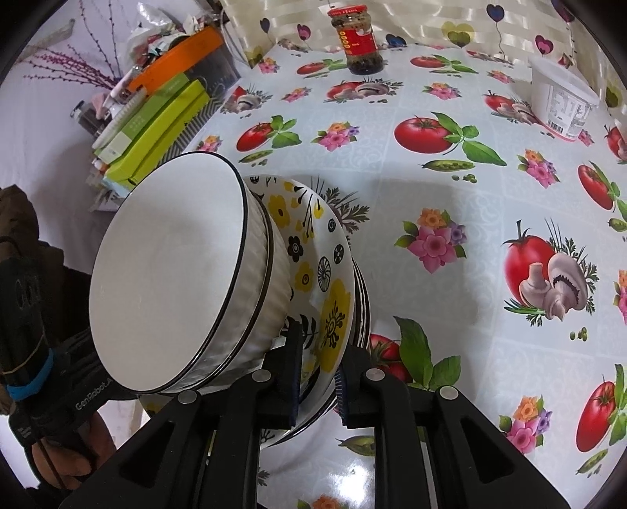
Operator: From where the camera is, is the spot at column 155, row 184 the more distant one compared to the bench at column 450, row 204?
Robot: Nope.
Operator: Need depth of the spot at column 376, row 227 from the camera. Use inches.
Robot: 7.8 in.
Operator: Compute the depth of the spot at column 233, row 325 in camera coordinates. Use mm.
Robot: 80 mm.
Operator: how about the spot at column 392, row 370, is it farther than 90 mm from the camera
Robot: Yep.
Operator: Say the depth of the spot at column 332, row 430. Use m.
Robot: 0.149 m.
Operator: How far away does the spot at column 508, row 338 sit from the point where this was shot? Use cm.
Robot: 12.7 cm.
